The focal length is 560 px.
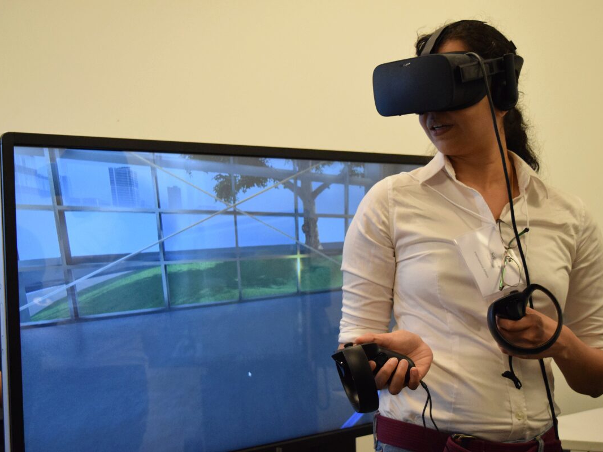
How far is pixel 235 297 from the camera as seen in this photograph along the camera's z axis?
1.49 m

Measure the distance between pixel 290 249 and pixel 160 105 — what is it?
75 centimetres

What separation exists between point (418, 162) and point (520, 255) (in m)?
0.86

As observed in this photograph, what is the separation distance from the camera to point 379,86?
897mm

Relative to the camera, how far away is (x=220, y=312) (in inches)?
58.0

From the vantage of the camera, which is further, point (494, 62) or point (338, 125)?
point (338, 125)

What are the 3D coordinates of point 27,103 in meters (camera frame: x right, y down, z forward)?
(-0.90, -0.40, 1.85)

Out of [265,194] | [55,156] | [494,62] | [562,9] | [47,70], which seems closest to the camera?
[494,62]

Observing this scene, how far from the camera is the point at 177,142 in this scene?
141 centimetres

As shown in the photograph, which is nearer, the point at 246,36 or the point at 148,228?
the point at 148,228

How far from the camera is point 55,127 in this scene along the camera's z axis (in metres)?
1.85

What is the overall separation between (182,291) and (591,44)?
2044 mm

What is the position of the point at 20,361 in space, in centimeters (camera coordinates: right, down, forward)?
(-61, 29, 122)

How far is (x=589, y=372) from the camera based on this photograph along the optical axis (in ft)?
3.05

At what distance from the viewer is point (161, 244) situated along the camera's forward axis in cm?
141

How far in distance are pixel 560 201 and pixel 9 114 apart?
5.59ft

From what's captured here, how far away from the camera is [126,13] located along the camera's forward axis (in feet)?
6.22

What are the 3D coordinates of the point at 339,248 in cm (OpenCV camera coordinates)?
(11, 7, 165)

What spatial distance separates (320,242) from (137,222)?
1.70 feet

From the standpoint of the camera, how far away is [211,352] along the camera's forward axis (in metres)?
1.45

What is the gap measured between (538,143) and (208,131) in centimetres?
137

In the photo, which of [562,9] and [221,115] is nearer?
[221,115]

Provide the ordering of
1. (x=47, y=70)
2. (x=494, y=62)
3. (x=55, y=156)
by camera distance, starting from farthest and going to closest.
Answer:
1. (x=47, y=70)
2. (x=55, y=156)
3. (x=494, y=62)
